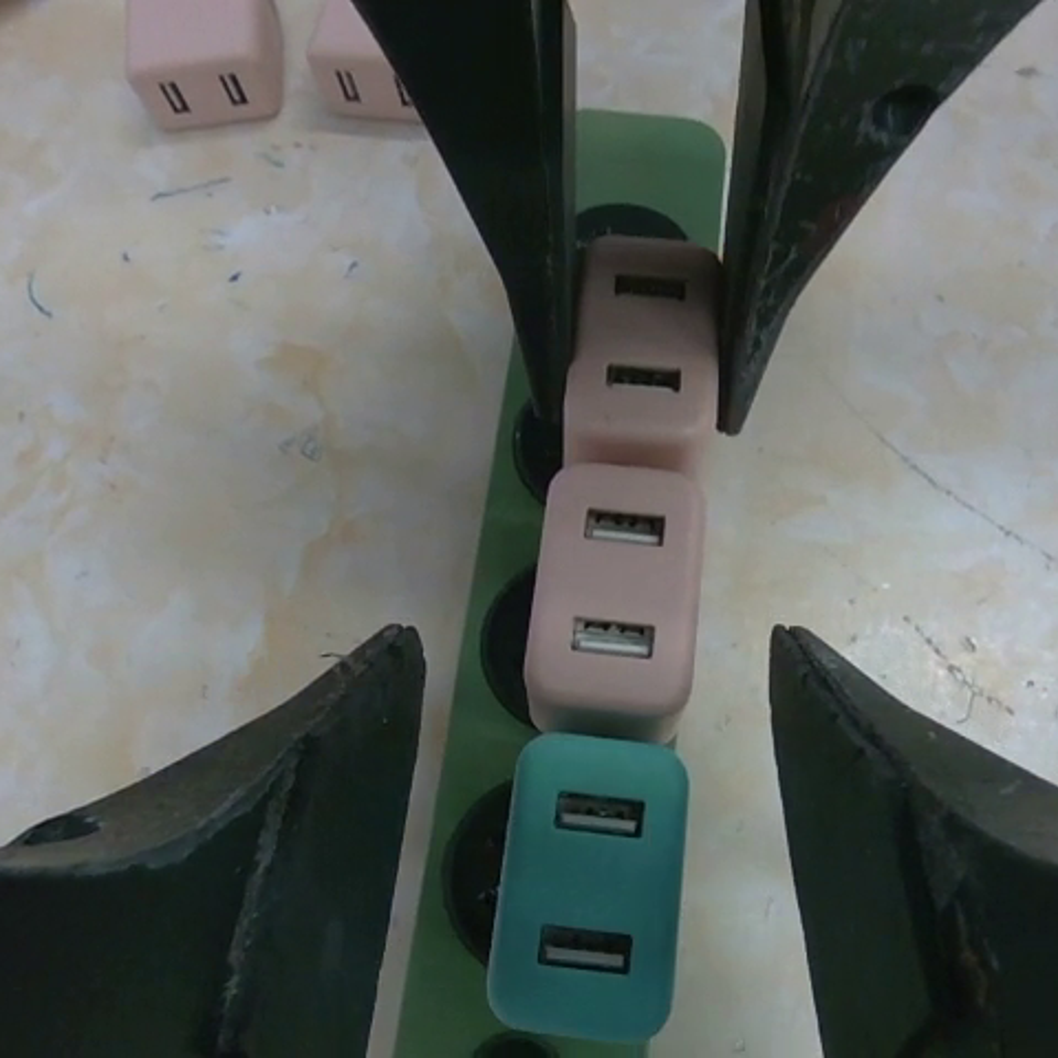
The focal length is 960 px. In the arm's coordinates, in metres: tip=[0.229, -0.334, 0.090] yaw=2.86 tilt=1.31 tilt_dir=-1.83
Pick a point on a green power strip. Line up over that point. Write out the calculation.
Green power strip: pixel (651, 159)
Spot straight below the gripper: (593, 652)
Gap right in the picture ≈ 0.011 m
Gap up in the picture ≈ 0.138 m
Picture right, in the arm's axes = (cos(yaw), sin(yaw)) = (cos(2.86), sin(2.86)) = (-0.961, 0.278)
Picture up, in the arm's axes = (-sin(yaw), cos(yaw)) = (-0.278, -0.961)
Move = gap right × picture right + gap up × picture up = 0.011 × (-0.961, 0.278) + 0.138 × (-0.278, -0.961) = (-0.049, -0.130) m
New position = tip + move = (0.229, -0.334) + (-0.049, -0.130) = (0.180, -0.464) m
Distance to move = √((-0.049)² + (-0.130)²) = 0.139 m
Lined up before moving (within 0.02 m)? 0.139 ≥ 0.02, so no
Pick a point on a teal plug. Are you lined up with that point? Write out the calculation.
Teal plug: pixel (587, 924)
Spot straight below the gripper: (593, 652)
Gap right in the picture ≈ -0.001 m
Gap up in the picture ≈ -0.040 m
Picture right, in the arm's axes = (cos(yaw), sin(yaw)) = (cos(2.86), sin(2.86)) = (-0.961, 0.278)
Picture up, in the arm's axes = (-sin(yaw), cos(yaw)) = (-0.278, -0.961)
Move = gap right × picture right + gap up × picture up = -0.001 × (-0.961, 0.278) + (-0.040) × (-0.278, -0.961) = (0.012, 0.038) m
New position = tip + move = (0.229, -0.334) + (0.012, 0.038) = (0.241, -0.296) m
Distance to move = √(0.012² + 0.038²) = 0.040 m
Lined up (within 0.02 m)? 0.040 ≥ 0.02, so no
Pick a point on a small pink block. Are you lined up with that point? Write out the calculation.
Small pink block: pixel (203, 45)
Spot straight below the gripper: (593, 652)
Gap right in the picture ≈ -0.119 m
Gap up in the picture ≈ 0.202 m
Picture right, in the arm's axes = (cos(yaw), sin(yaw)) = (cos(2.86), sin(2.86)) = (-0.961, 0.278)
Picture up, in the arm's axes = (-sin(yaw), cos(yaw)) = (-0.278, -0.961)
Move = gap right × picture right + gap up × picture up = -0.119 × (-0.961, 0.278) + 0.202 × (-0.278, -0.961) = (0.058, -0.227) m
New position = tip + move = (0.229, -0.334) + (0.058, -0.227) = (0.287, -0.561) m
Distance to move = √(0.058² + (-0.227)²) = 0.234 m
Lined up (within 0.02 m)? 0.234 ≥ 0.02, so no
